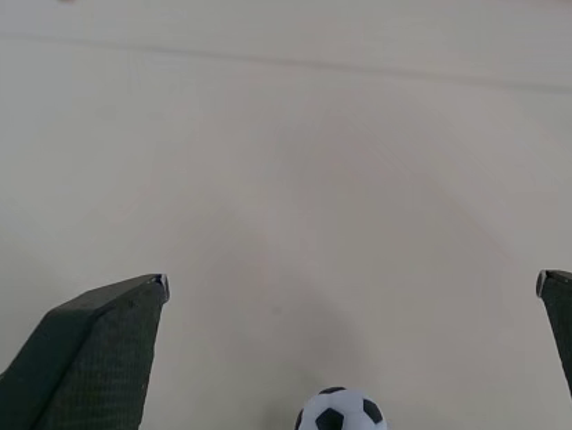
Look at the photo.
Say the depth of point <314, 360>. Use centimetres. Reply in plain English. Approximately 15.1 cm.
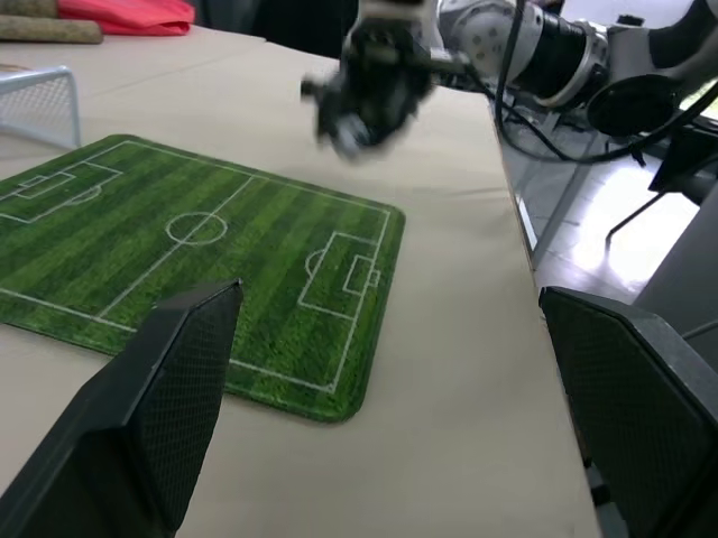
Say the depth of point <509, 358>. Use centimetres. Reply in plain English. Approximately 21.6 cm.
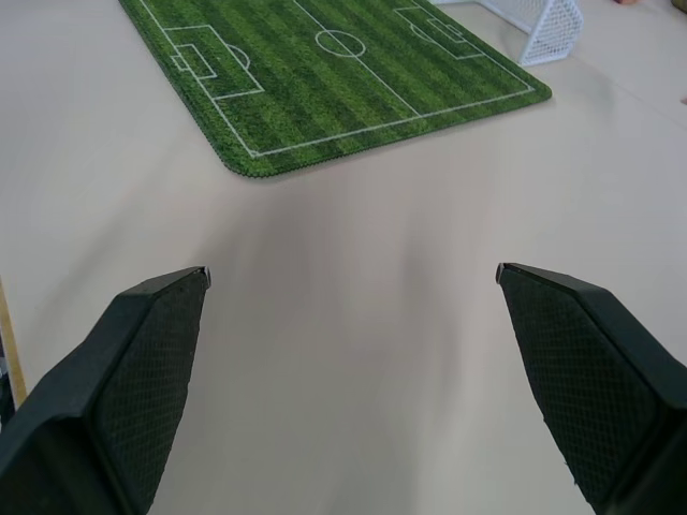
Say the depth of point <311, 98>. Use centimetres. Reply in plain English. Approximately 21.8 cm.
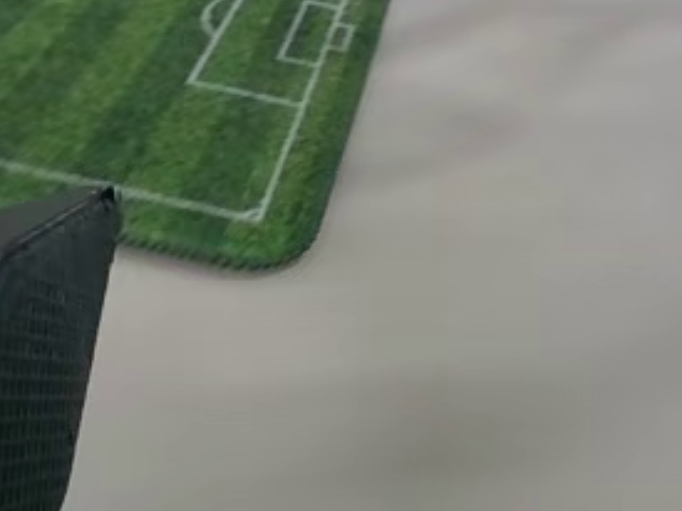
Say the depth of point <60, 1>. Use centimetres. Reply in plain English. Approximately 25.8 cm.
